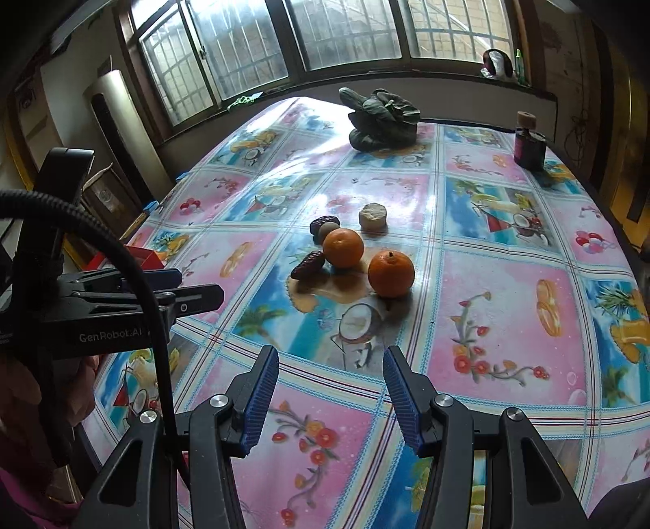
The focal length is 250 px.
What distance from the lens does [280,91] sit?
105.5cm

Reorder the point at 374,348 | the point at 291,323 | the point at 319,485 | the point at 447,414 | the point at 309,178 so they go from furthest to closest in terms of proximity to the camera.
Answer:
the point at 309,178, the point at 291,323, the point at 374,348, the point at 319,485, the point at 447,414

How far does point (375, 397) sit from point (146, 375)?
0.21 meters

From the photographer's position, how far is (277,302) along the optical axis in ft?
0.68

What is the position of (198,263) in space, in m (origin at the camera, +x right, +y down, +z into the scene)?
(-0.156, -0.031, 0.276)

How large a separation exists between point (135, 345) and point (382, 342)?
14.6cm

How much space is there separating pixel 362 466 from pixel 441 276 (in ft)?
0.48

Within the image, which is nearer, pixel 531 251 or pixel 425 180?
pixel 531 251

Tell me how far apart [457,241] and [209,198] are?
0.40 metres

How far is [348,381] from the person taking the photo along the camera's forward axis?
0.15 metres

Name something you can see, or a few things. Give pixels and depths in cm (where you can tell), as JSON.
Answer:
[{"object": "brown fruit", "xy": [327, 232]}, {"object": "pale chunk", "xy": [372, 218], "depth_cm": 22.9}]

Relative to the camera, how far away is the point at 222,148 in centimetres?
44.5

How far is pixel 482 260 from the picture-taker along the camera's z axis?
0.18m

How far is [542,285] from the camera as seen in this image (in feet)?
0.49

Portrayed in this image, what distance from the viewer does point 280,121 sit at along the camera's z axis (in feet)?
1.51

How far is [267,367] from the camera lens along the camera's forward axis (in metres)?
0.10

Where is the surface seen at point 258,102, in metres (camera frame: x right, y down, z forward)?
(-0.401, -1.093, 1.130)

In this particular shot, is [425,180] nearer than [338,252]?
No
